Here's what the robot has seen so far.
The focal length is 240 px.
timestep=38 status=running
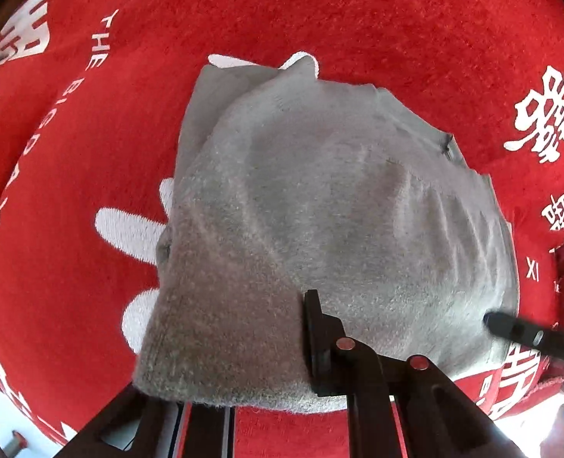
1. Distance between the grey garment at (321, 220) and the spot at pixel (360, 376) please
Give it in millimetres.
97mm
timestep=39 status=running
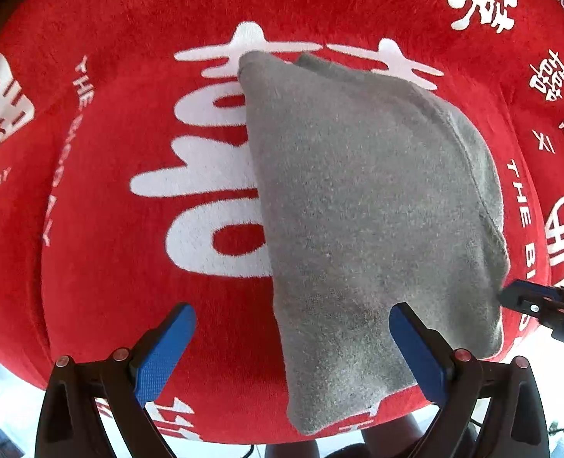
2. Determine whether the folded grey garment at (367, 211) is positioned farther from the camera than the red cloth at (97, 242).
no
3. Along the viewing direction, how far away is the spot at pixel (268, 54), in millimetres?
178mm
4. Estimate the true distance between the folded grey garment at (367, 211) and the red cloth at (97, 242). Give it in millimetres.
233mm
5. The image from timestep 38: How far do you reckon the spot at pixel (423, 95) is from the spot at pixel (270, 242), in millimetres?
252mm
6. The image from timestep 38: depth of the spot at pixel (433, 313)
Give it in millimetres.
155mm
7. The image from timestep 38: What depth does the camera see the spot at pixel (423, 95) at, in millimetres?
212mm
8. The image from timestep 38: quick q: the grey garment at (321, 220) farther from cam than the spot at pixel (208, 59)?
no
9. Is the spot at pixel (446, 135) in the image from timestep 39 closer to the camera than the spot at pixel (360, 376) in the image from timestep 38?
no
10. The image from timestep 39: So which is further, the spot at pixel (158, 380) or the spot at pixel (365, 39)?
the spot at pixel (365, 39)
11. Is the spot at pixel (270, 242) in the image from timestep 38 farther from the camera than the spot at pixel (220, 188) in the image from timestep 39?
no
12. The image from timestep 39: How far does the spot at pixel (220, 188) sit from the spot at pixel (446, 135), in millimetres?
186mm
